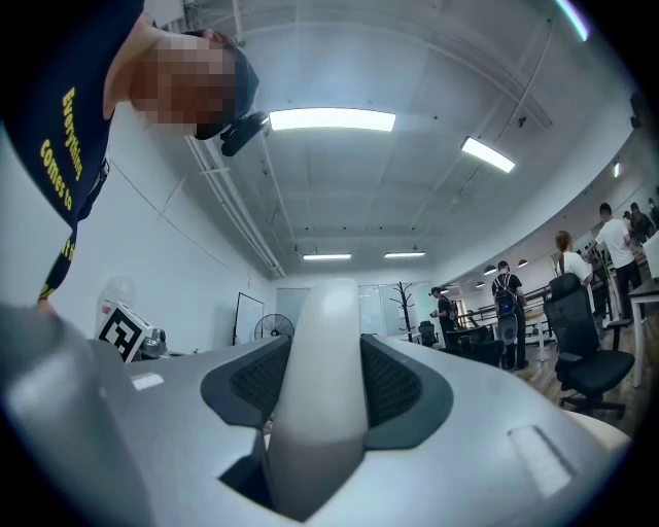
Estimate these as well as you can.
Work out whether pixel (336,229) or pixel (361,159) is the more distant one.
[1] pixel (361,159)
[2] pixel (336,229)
[2] pixel (336,229)
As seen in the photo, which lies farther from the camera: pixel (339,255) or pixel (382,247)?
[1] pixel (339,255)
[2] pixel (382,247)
[2] pixel (382,247)
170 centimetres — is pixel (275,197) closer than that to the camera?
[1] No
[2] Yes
[1] No
